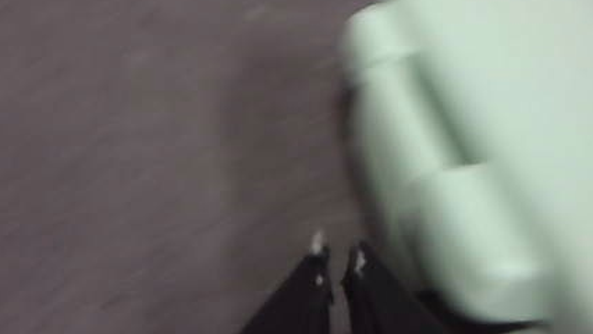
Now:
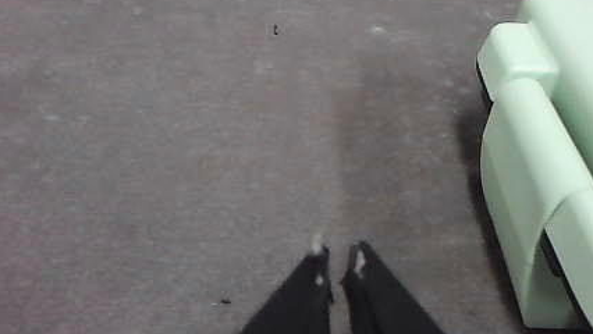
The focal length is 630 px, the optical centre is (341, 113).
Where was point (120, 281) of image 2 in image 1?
[6, 291]
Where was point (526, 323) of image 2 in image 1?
hidden
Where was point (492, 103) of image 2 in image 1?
[363, 86]
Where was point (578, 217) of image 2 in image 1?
[436, 189]
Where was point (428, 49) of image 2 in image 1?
[305, 30]
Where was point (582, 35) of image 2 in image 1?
[439, 18]
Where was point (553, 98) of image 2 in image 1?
[416, 78]
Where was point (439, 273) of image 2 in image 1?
hidden
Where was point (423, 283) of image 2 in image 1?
hidden
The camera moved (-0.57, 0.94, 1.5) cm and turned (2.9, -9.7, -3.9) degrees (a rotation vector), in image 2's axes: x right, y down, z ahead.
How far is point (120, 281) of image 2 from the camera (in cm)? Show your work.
Same point in image 1: (6, 291)
Lens distortion: small
Without the rotation = (6, 291) rotated by (-2.9, 9.7, 3.9) degrees = (118, 293)
Disparity in y = 293 - 281 = 12 px
Pixels from centre = 293 - 113 = 180 px
Depth = (focal length * move down - pixels from centre * move ahead) / disparity = (630 * 0.94 - 180 * 1.5) / 12 = (592.2 - 270) / 12 = 322.2 / 12 = 26.8 cm
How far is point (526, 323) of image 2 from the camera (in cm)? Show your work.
Same point in image 1: hidden, so can't triangulate
Depth by eye ≈ 25.1 cm
